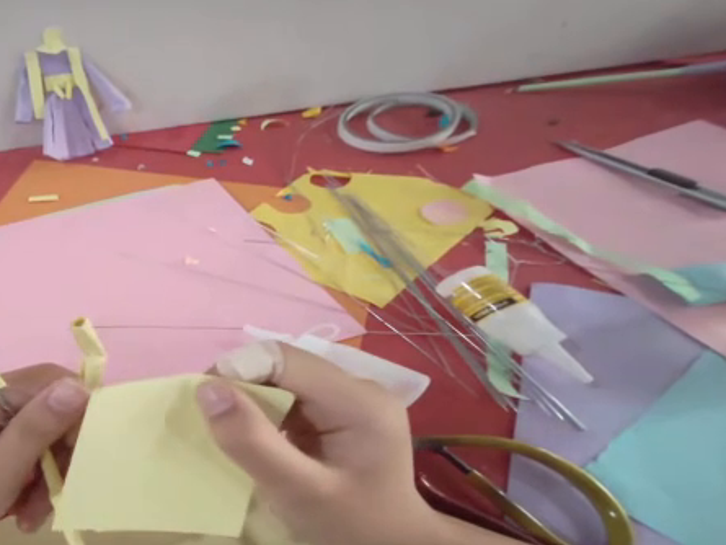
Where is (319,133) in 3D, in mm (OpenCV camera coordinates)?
(-41, -154, 511)

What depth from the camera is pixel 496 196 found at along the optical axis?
1.557ft

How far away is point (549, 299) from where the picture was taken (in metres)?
0.409

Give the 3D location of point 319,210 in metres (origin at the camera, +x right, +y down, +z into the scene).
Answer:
(-0.032, -0.062, 0.432)

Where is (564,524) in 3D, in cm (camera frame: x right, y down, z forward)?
(9.3, 16.1, 29.0)

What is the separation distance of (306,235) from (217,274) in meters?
0.079

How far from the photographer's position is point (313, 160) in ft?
1.578

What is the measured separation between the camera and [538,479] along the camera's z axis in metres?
0.306

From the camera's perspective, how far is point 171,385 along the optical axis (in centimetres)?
16.4

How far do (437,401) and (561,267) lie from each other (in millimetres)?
161

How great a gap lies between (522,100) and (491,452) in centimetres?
43.0

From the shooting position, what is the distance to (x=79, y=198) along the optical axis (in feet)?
1.274

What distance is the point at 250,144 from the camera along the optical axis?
48.7 cm

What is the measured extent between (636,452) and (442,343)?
111 mm

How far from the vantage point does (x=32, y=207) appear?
368mm

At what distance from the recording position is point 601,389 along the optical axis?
0.360 m

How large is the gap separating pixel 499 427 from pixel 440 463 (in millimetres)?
51
